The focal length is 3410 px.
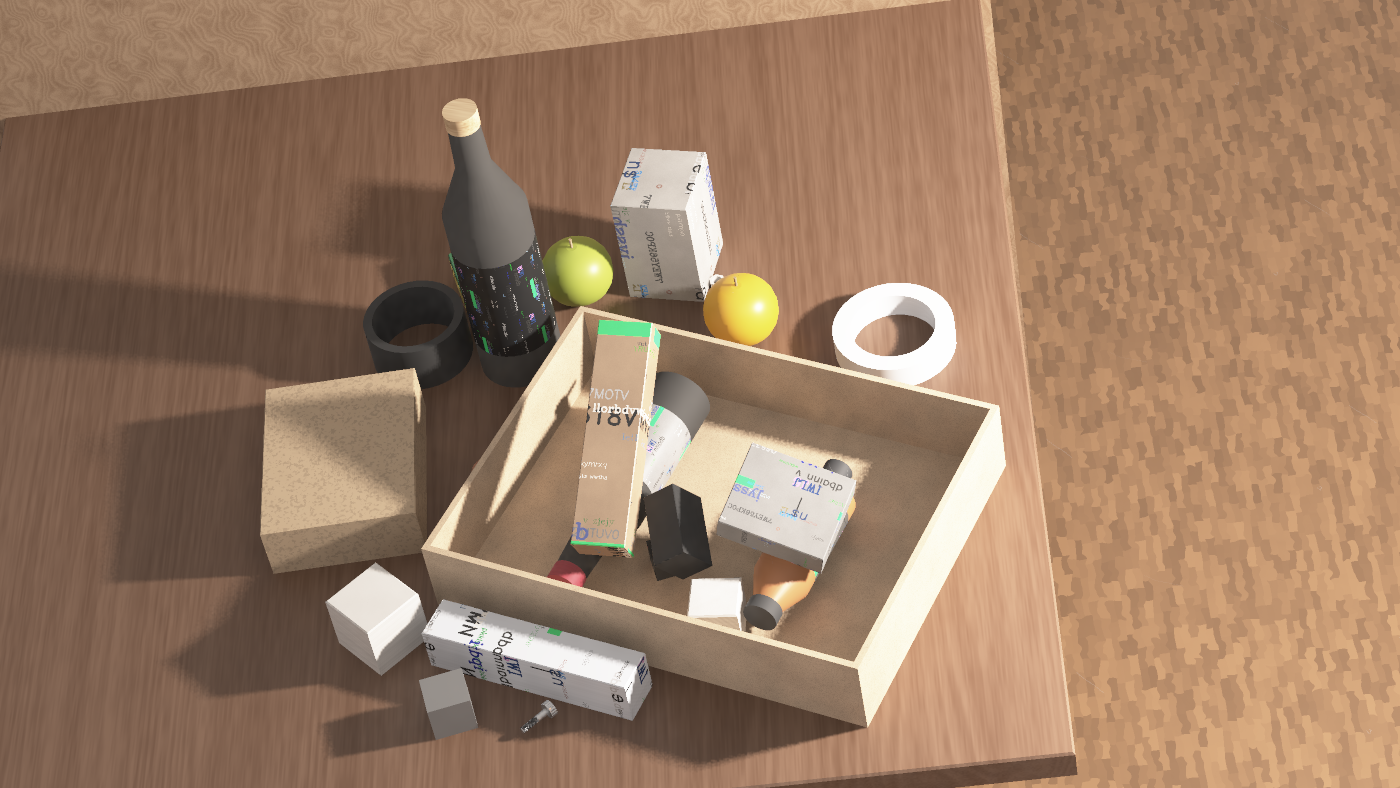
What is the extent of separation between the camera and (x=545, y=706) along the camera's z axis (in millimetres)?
2795

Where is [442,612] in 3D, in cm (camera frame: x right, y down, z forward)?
(-21.5, 18.2, 284.3)

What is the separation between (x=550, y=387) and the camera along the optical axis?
299.6 cm

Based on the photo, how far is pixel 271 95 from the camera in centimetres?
340.9

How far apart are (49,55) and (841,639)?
1095 millimetres

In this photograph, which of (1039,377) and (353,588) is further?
(1039,377)

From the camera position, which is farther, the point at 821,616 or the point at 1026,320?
the point at 1026,320

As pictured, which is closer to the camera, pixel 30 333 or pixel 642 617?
pixel 642 617

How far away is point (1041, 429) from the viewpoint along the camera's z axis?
13.029 ft

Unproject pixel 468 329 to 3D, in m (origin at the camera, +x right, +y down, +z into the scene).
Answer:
(-0.211, -0.059, 3.103)

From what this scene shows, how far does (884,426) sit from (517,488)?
0.325 m

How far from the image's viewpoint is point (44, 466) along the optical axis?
3.091 meters

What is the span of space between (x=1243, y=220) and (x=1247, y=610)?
2.030 feet

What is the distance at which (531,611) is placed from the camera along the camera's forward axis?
2847 millimetres

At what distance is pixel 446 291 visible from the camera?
3.105m

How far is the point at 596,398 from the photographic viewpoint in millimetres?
2859

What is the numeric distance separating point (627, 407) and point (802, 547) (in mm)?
193
